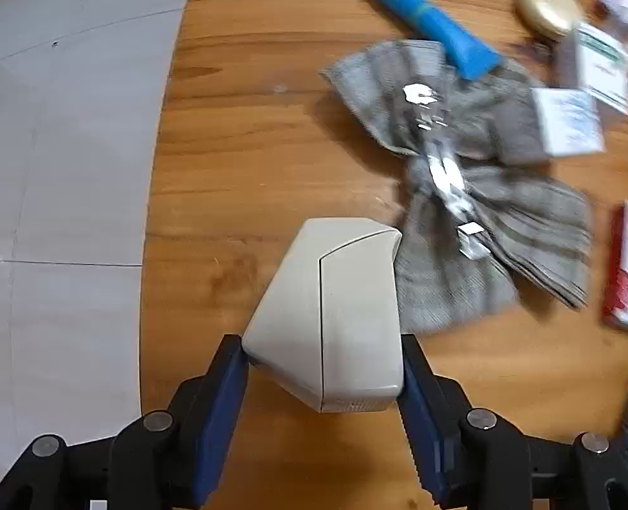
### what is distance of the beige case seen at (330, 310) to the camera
About 9.6 centimetres.

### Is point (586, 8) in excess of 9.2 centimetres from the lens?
Yes.

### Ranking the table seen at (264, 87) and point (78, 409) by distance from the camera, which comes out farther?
Point (78, 409).

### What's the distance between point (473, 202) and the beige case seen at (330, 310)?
About 9.4 centimetres.

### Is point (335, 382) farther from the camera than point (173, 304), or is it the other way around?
Point (173, 304).

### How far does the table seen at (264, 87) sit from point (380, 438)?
About 17.7 centimetres.

